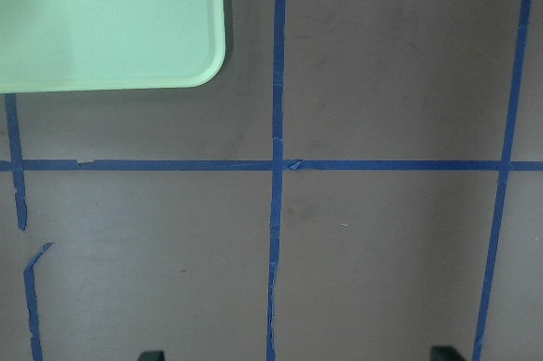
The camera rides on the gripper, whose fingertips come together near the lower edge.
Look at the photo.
Q: Robot self-check: advance 50 centimetres in gripper direction; still short of the smooth mint-green tray at (39, 34)?
A: nope
Q: How far across, left or right, is the smooth mint-green tray at (39, 34) from the jaws? Use cm.
A: 20.7 left
Q: What up/down adjustment of the end effector, in its own frame, centers it on the smooth mint-green tray at (39, 34)? Use cm.
A: 18.1 up
